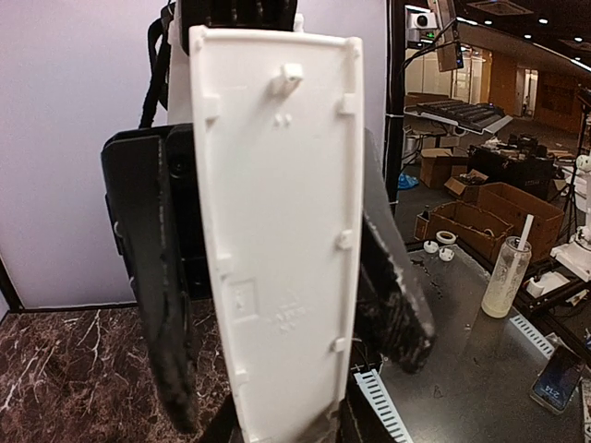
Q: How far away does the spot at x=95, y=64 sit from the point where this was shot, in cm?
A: Estimated at 48.0 cm.
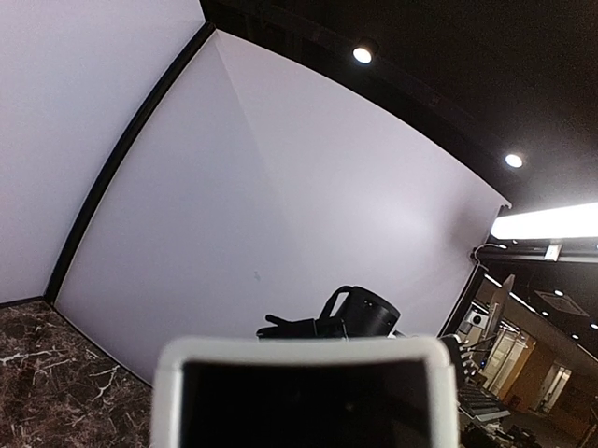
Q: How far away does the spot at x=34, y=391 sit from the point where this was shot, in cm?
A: Estimated at 41.3 cm.
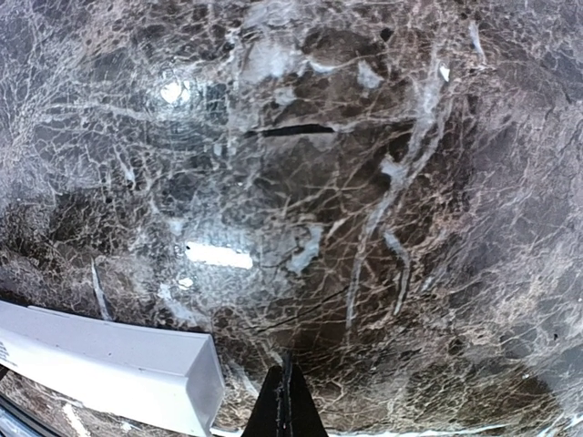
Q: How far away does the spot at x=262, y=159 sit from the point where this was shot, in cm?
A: Estimated at 7.6 cm.
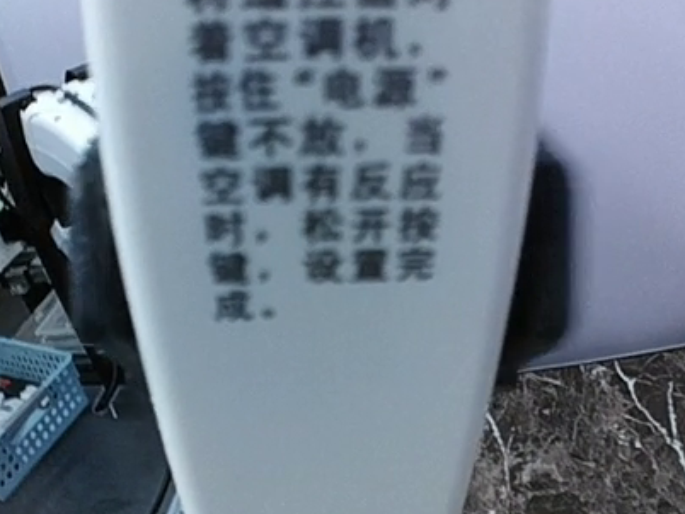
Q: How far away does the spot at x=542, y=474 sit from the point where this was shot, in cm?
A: Estimated at 50.8 cm.
